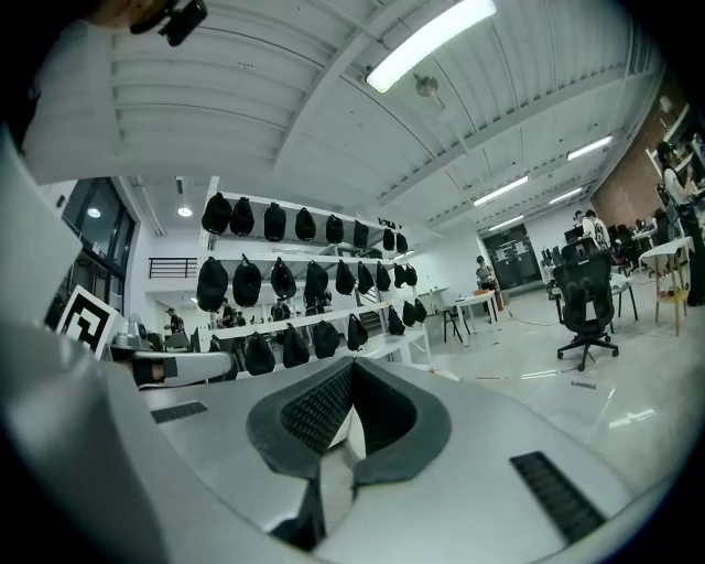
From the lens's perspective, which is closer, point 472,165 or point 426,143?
point 426,143

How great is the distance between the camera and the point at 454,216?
372.1 cm

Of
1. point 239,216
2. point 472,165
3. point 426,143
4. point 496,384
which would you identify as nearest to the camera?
point 239,216

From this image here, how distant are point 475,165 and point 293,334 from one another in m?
3.615

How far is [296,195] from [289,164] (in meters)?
0.595

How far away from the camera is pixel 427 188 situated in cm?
286.4

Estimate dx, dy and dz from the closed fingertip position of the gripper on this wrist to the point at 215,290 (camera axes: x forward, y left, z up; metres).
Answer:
(0.584, 0.689, -0.020)

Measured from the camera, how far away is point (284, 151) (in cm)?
146.3

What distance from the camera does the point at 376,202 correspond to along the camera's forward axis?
2923 mm

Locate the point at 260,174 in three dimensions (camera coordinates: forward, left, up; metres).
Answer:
(1.777, 1.203, 1.291)

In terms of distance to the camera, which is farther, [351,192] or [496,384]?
[351,192]

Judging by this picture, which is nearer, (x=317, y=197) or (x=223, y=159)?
(x=223, y=159)

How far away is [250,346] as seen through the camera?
719 mm

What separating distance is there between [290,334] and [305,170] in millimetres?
2124

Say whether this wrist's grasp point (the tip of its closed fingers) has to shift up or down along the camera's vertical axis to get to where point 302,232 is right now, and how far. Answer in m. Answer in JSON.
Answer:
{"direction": "up", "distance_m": 0.356}

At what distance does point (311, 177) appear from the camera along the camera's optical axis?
2173mm

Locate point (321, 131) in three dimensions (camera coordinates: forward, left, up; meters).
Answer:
(1.515, 0.379, 1.620)

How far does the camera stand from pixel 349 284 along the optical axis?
123.8 centimetres

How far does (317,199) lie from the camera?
264.9cm

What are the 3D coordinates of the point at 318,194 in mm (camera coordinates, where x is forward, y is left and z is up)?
(2529, 583, 1322)

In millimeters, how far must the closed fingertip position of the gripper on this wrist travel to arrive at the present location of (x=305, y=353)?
873

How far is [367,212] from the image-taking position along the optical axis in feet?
8.774

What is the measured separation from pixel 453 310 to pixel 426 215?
2.409 m

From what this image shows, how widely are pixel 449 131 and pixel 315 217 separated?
215.3 centimetres

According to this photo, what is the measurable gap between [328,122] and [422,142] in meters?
1.279

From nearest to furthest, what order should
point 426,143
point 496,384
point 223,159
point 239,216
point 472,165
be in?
point 239,216 → point 496,384 → point 223,159 → point 426,143 → point 472,165

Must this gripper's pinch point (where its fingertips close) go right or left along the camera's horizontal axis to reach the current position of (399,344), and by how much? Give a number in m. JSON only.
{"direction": "right", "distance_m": 0.428}
